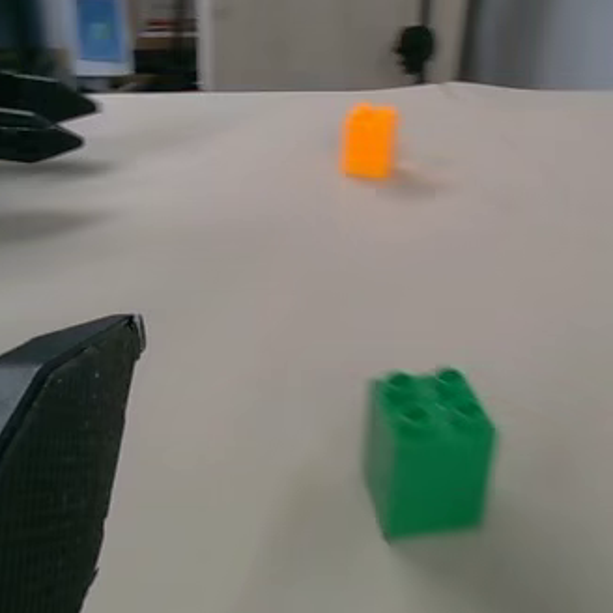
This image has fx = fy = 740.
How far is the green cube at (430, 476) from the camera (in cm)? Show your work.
Actual size: about 4.9 cm
Opposite edges: (430, 372), (430, 533)
Size in the image = 533 - 372 = 161 px
Depth = focal length * actual size / size in the image = 740 * 4.9 / 161 = 22.5 cm
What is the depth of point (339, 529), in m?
0.224
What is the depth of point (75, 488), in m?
0.078
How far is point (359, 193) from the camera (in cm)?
46.3
